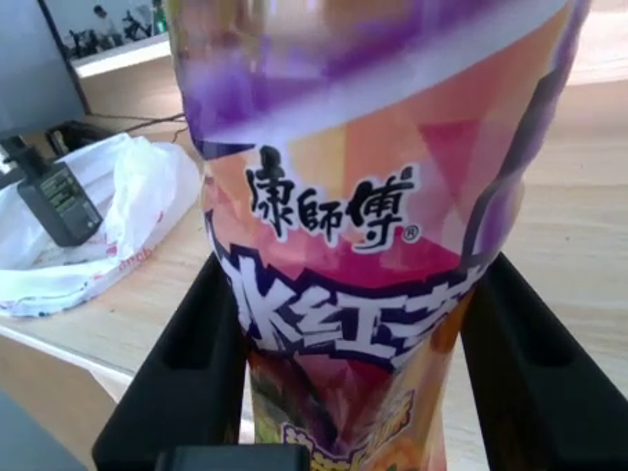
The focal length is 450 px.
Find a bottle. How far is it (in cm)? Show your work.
Pixel: (58, 201)
Endpoints: (22, 150), (86, 240)
Apparent size = √((86 - 22)² + (240 - 150)²) = 110 px
Physical size ≈ 13.3 cm
Distance = focal length · physical size / apparent size = 450 · 13.3 / 110 = 54.4 cm
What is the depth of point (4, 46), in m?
0.793
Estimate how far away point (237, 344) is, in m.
0.092
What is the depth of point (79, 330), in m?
0.468
